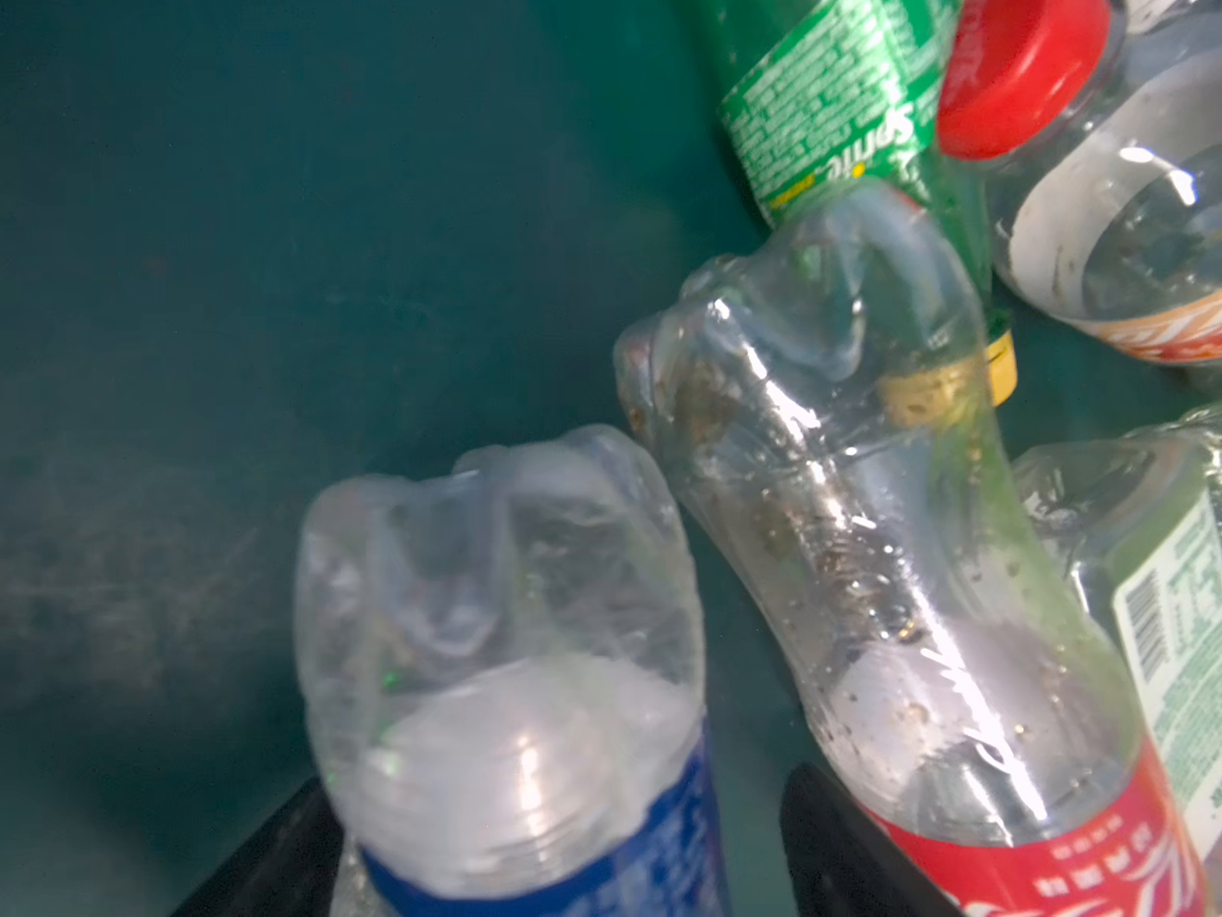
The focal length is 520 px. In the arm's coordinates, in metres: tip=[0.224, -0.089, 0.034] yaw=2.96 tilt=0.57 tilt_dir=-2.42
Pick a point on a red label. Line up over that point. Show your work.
Red label: at (1064, 868)
Going straight down, the gripper lands at: (507, 719)
Offset right in the picture: about 0.094 m
Offset up in the picture: about -0.019 m
Picture right, in the arm's axes = (cos(yaw), sin(yaw)) = (cos(2.96), sin(2.96)) = (-0.984, 0.181)
Picture up, in the arm's axes = (-sin(yaw), cos(yaw)) = (-0.181, -0.984)
Move = offset right * picture right + offset up * picture up = 0.094 * (-0.984, 0.181) + (-0.019) * (-0.181, -0.984) = (-0.089, 0.036) m
New position = tip + move = (0.224, -0.089) + (-0.089, 0.036) = (0.135, -0.053) m
Distance to move = sqrt((-0.089)^2 + 0.036^2) = 0.096 m
Lined up to begin with (within 0.02 m)? 0.096 >= 0.02, so no
